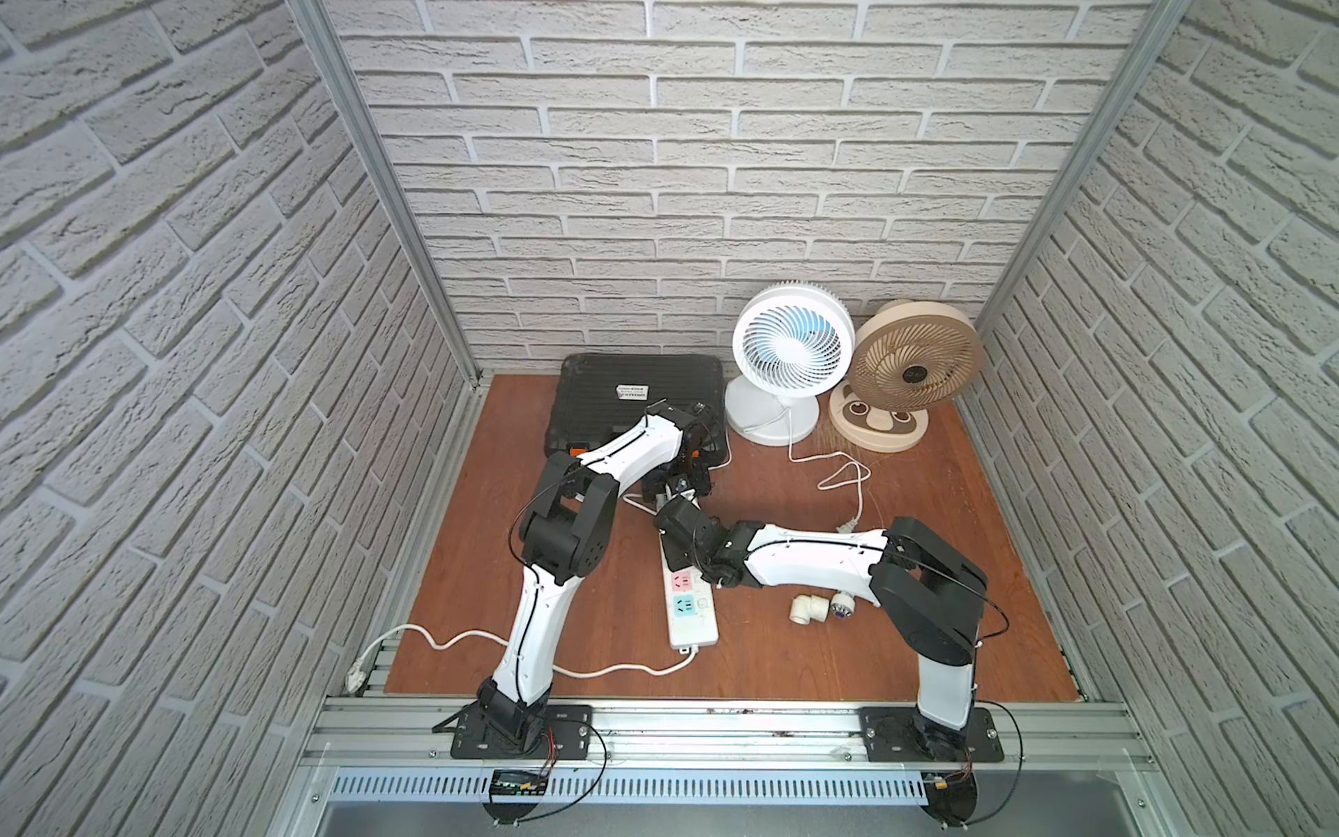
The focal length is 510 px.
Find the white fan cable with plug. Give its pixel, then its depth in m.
(850, 525), 0.937 m
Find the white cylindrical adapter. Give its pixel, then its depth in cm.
(804, 609), 84.7 cm
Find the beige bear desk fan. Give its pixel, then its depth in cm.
(910, 360), 92.3 cm
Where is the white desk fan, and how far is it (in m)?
(789, 351), 0.934 m
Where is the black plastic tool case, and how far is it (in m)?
(593, 396), 1.081 m
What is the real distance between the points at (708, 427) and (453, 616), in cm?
54.8
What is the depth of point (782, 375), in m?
0.96
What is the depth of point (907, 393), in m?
0.98
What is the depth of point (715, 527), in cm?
70.7
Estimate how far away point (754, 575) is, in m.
0.64
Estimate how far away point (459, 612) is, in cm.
87.4
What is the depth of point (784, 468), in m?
1.07
